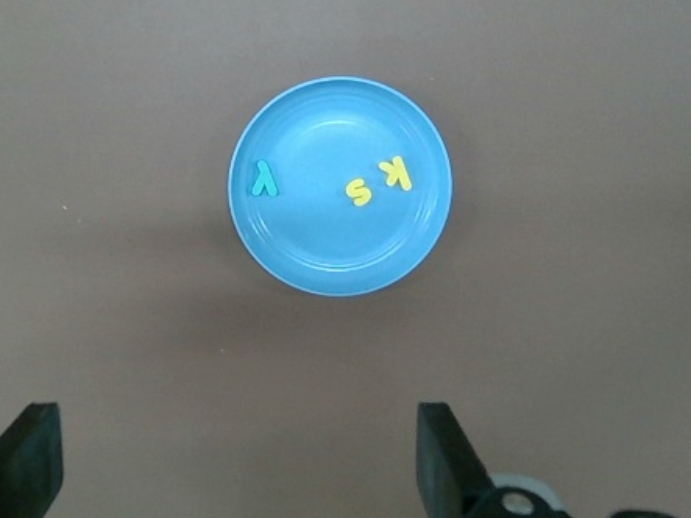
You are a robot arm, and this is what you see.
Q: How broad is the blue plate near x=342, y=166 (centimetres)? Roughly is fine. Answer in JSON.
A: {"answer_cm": 20}
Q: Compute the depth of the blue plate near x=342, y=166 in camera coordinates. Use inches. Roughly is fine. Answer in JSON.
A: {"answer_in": 22}
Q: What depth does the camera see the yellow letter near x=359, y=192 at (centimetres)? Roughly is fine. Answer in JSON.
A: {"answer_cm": 55}
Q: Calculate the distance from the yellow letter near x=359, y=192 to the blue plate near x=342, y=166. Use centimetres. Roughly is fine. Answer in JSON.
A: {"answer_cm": 3}
